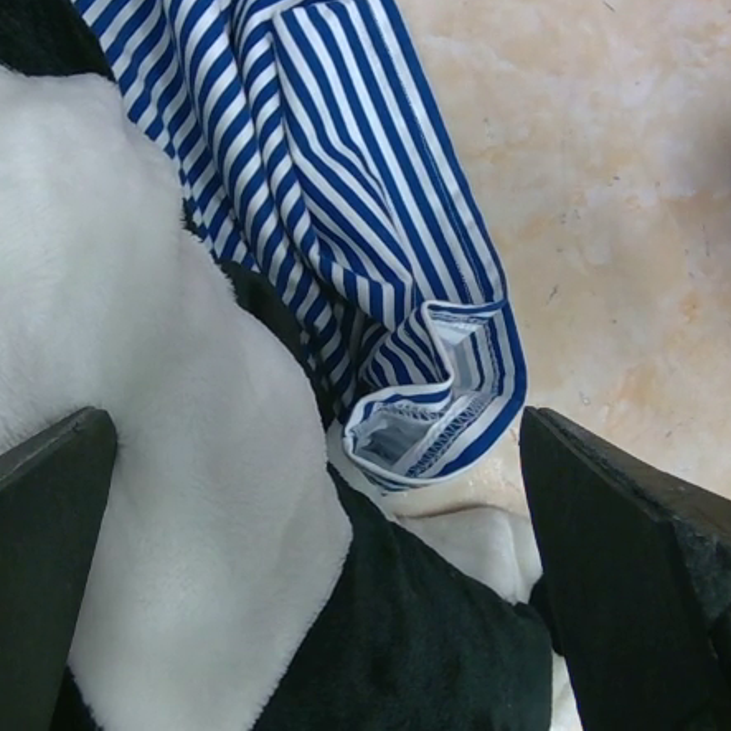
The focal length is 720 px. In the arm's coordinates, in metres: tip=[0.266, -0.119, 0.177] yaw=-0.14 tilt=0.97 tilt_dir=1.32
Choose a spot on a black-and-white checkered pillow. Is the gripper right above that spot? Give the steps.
Black-and-white checkered pillow: pixel (66, 319)
Spot straight below the gripper: (294, 423)
Offset right in the image: about -0.049 m
Offset up in the image: about 0.021 m
Image right, in the arm's axes = (cos(yaw), sin(yaw)) = (cos(-0.14), sin(-0.14)) = (0.990, -0.140)
Image up, in the arm's axes = (-sin(yaw), cos(yaw)) = (0.140, 0.990)
Move = offset right * image right + offset up * image up = -0.049 * (0.990, -0.140) + 0.021 * (0.140, 0.990) = (-0.046, 0.028) m
Target = tip + move = (0.266, -0.119) + (-0.046, 0.028) = (0.220, -0.091) m
Distance to move = sqrt((-0.046)^2 + 0.028^2) = 0.054 m
Lined up (within 0.02 m)? 0.054 >= 0.02, so no
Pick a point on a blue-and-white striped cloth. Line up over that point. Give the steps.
Blue-and-white striped cloth: pixel (347, 154)
Spot straight below the gripper: (294, 423)
Offset right in the image: about 0.032 m
Offset up in the image: about 0.103 m
Image right, in the arm's axes = (cos(yaw), sin(yaw)) = (cos(-0.14), sin(-0.14)) = (0.990, -0.140)
Image up, in the arm's axes = (-sin(yaw), cos(yaw)) = (0.140, 0.990)
Move = offset right * image right + offset up * image up = 0.032 * (0.990, -0.140) + 0.103 * (0.140, 0.990) = (0.046, 0.097) m
Target = tip + move = (0.266, -0.119) + (0.046, 0.097) = (0.312, -0.022) m
Distance to move = sqrt(0.046^2 + 0.097^2) = 0.107 m
Lined up before the move (within 0.02 m)? 0.107 >= 0.02, so no
